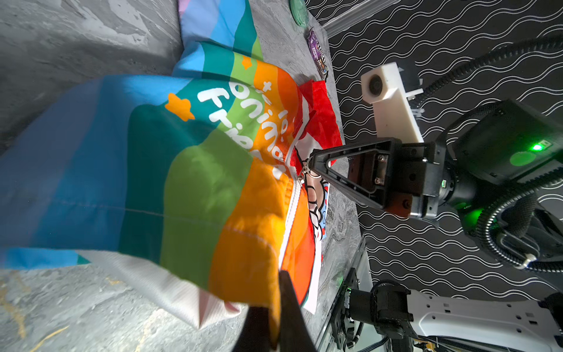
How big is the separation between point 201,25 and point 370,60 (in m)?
0.641

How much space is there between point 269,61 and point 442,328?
21.88 inches

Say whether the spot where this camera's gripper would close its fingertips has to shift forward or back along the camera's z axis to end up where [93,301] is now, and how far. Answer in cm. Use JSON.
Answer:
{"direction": "forward", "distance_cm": 4.1}

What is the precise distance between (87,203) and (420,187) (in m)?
0.233

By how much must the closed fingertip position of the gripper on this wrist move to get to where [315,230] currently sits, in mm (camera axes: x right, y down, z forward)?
(53, 32, 179)

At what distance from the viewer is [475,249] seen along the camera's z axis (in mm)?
567

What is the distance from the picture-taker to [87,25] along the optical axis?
0.498ft

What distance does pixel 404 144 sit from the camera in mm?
198

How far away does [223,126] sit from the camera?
177 mm

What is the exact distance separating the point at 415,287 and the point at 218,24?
884 millimetres

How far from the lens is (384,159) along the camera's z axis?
0.192m

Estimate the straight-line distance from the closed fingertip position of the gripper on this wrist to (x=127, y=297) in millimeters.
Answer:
134

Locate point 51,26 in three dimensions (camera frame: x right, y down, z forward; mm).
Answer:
(-158, -91, 136)

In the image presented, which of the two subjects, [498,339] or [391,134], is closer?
[391,134]

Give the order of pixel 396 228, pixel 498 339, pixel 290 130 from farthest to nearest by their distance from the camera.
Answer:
1. pixel 396 228
2. pixel 498 339
3. pixel 290 130

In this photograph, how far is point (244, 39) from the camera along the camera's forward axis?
0.917 feet

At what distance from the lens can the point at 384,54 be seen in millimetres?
653

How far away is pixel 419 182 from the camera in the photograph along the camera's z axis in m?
0.172

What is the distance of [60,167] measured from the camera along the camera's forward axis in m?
0.103

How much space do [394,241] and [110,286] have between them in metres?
0.785

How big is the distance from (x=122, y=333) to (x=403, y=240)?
0.774 m

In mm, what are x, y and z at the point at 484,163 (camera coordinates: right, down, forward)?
(200, -3, 188)

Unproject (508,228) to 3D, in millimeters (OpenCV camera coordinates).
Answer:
(236, 59, 200)

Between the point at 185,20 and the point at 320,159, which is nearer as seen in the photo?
the point at 320,159

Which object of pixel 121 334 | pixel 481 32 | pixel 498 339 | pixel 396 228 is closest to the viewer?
pixel 121 334

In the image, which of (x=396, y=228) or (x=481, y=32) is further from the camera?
(x=396, y=228)

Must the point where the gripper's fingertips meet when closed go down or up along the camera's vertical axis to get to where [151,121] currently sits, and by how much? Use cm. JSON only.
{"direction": "up", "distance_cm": 7.6}
